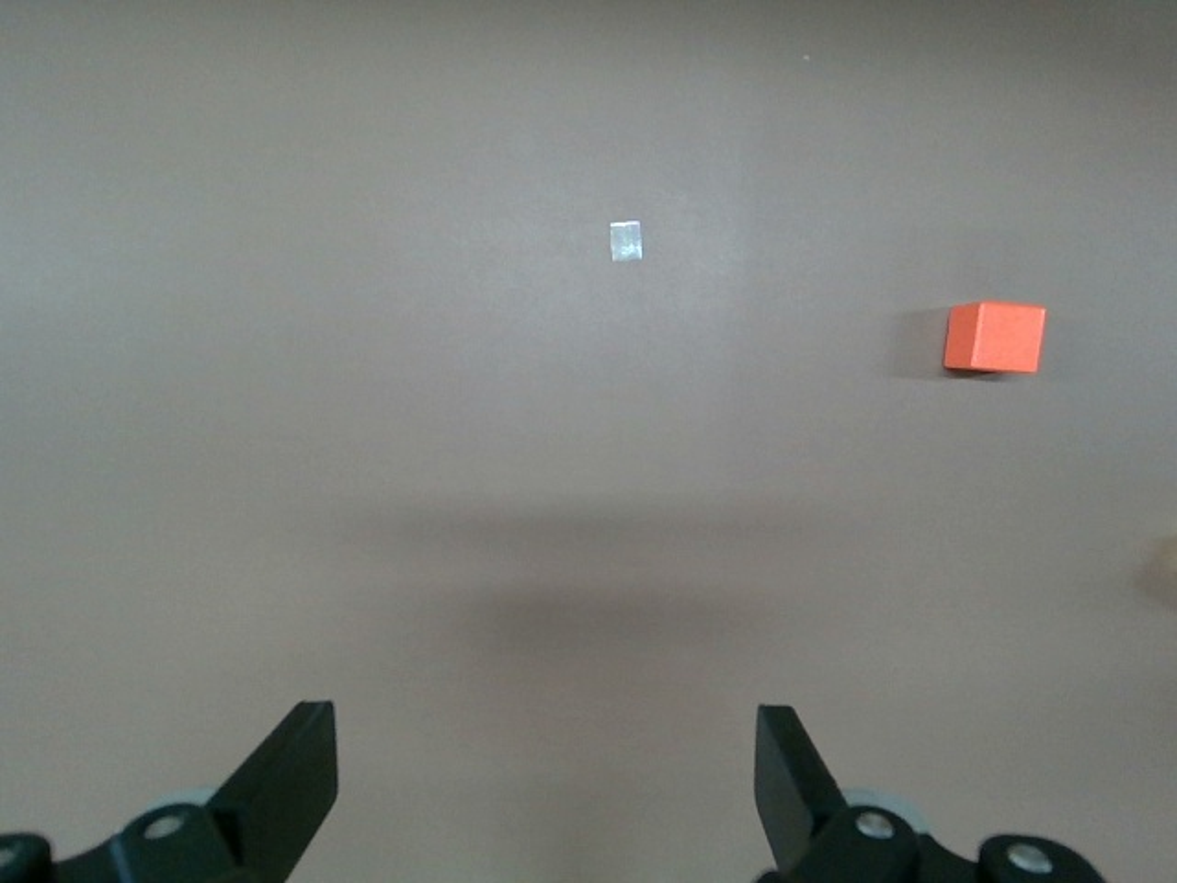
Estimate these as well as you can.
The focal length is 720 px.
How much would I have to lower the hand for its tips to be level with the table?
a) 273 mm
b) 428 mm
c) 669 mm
b) 428 mm

